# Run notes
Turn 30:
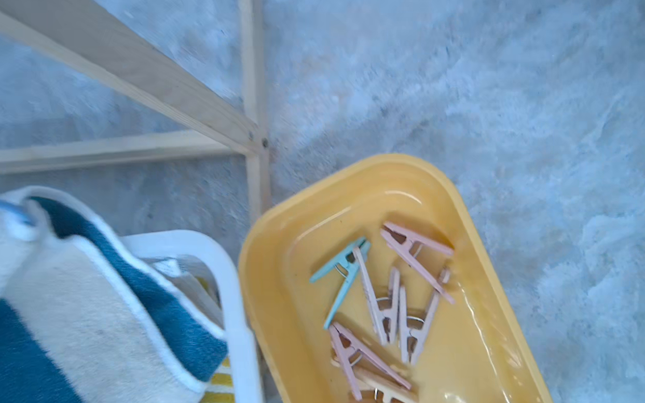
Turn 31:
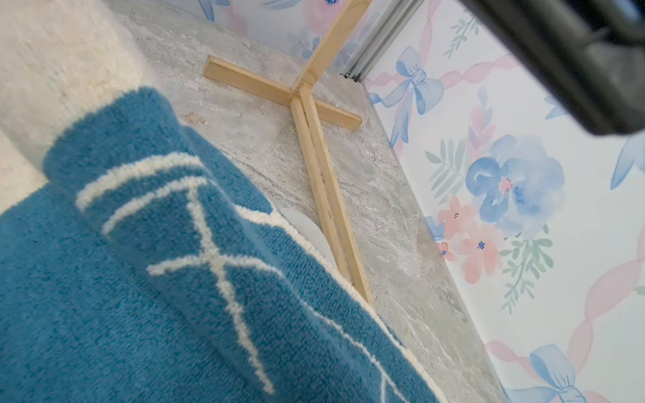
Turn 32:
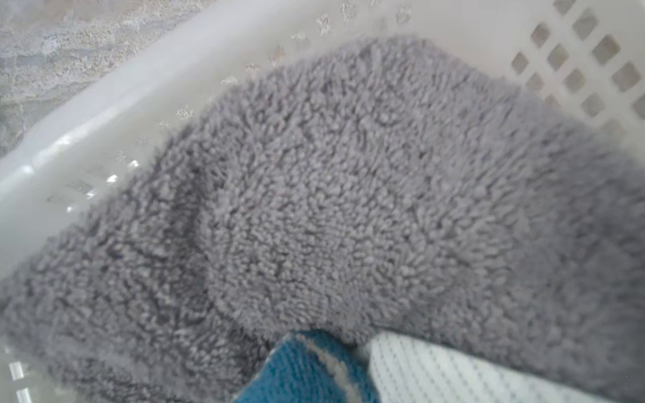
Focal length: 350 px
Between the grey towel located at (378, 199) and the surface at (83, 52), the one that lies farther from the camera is the surface at (83, 52).
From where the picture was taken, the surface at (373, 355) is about 7.3 centimeters away.
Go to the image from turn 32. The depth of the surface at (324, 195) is 6.9 centimeters.
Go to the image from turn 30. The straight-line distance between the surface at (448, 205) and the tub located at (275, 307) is 14.9 centimeters.
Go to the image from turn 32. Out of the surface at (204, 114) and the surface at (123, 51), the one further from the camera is the surface at (123, 51).
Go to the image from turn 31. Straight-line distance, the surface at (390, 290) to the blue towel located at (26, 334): 41.4 centimeters.
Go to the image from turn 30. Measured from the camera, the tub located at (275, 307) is 27.2 centimeters away.
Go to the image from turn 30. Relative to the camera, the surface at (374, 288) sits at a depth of 28.2 centimeters.
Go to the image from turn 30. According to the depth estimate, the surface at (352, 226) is 29.0 centimeters from the camera.
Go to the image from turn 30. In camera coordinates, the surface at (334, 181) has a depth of 23.8 centimeters.
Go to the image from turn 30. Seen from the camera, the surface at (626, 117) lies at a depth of 25.7 centimeters.
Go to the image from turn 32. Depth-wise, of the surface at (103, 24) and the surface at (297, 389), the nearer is the surface at (297, 389).
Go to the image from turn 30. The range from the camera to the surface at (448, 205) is 23.3 centimeters.
